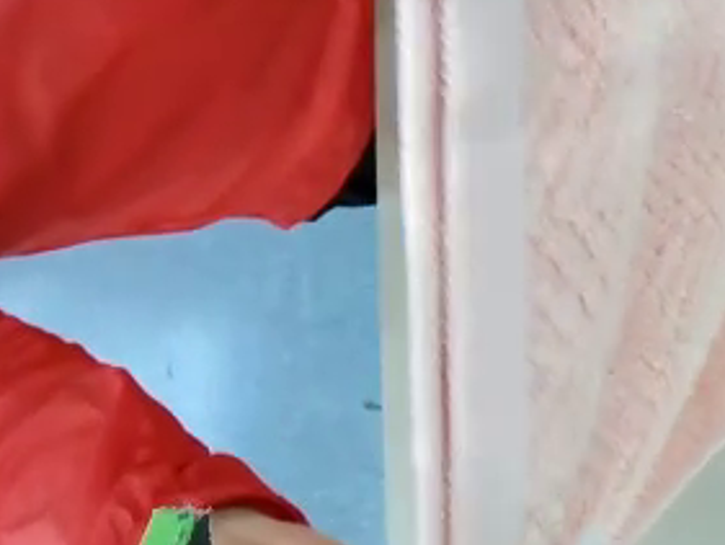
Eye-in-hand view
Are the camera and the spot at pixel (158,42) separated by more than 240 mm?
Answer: yep
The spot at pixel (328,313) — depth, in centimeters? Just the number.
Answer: 192.0
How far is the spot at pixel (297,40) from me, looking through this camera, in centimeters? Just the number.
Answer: 61.5
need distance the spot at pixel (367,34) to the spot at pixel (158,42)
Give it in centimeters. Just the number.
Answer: 18.5
